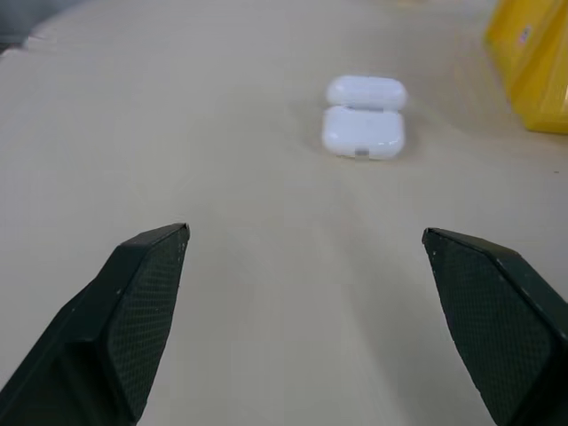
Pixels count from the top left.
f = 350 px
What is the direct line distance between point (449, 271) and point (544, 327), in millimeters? Roughly 31 mm.
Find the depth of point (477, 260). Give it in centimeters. Roughly 7.6 cm.
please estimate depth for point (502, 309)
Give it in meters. Roughly 0.067 m.
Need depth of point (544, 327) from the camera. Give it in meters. Roughly 0.058 m.
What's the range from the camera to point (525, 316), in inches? Roughly 2.4 in.
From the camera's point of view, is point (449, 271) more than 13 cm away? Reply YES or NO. NO.
